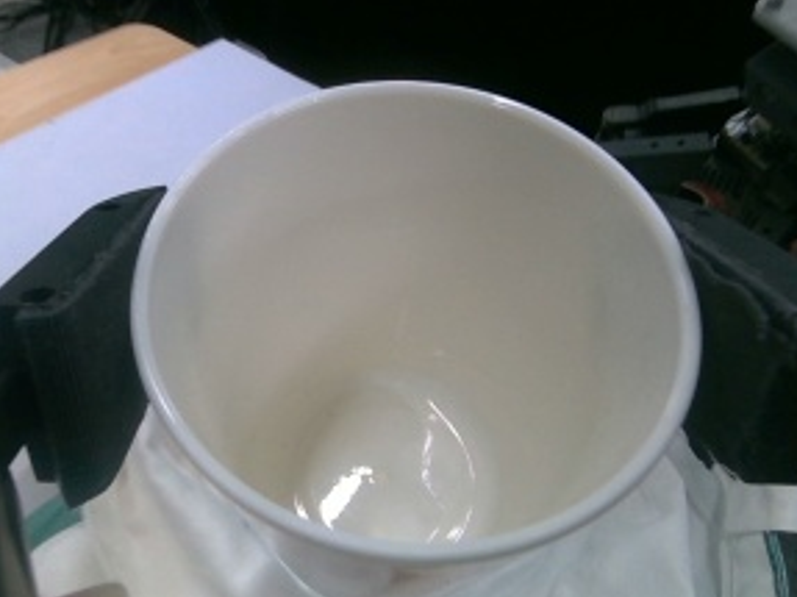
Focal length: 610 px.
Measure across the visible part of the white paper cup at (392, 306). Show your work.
True size ~ 7.6 cm
Endpoints: (225, 139), (598, 512)
Size in the image = sqrt((598 - 225)**2 + (512 - 139)**2) = 528 px
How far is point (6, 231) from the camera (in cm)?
35.2
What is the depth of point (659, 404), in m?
0.081
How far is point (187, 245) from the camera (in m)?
0.098
